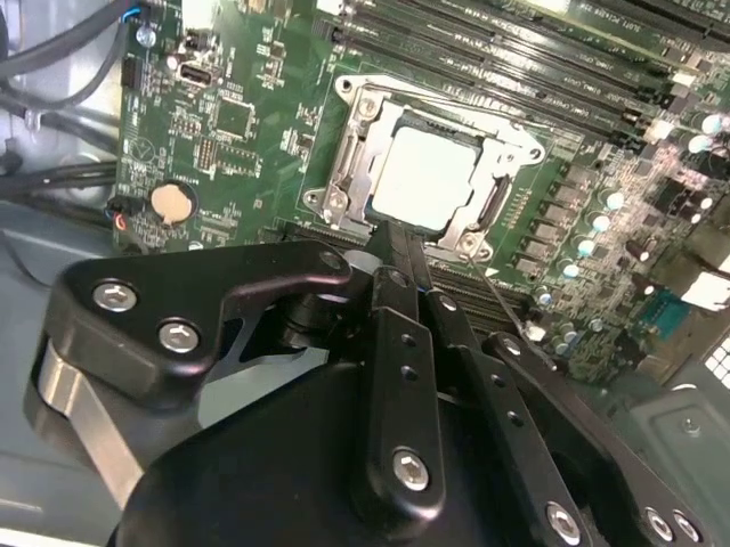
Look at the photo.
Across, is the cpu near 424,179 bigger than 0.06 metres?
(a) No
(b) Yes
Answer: (a) No
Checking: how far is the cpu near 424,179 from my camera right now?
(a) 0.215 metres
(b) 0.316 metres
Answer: (a) 0.215 metres
